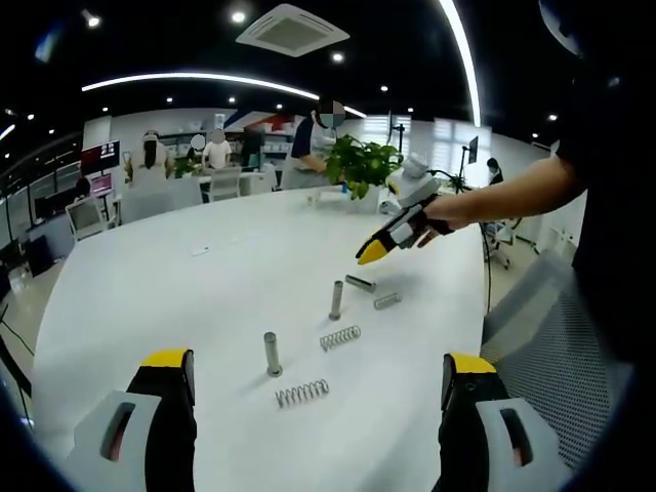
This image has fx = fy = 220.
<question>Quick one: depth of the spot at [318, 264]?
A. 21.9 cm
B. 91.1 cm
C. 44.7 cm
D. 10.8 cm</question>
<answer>C</answer>
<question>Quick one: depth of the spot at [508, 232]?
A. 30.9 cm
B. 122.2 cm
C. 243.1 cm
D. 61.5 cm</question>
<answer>C</answer>
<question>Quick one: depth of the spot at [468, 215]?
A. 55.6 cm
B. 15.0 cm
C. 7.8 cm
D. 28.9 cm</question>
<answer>D</answer>
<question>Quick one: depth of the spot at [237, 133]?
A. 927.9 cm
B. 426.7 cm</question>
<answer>B</answer>
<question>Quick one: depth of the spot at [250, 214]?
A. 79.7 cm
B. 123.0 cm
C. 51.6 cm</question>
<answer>A</answer>
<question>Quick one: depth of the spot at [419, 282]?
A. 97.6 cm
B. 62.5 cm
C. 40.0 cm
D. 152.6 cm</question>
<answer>C</answer>
